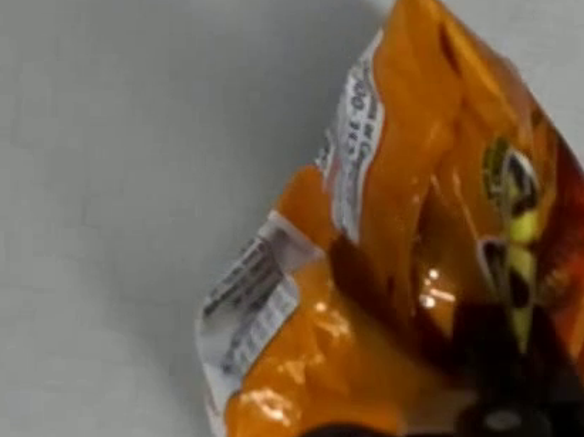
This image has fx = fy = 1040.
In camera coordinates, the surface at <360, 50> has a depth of 231 millimetres.
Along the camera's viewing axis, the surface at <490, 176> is 149 millimetres out.
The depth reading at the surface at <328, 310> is 158 millimetres.
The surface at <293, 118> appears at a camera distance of 234 millimetres.
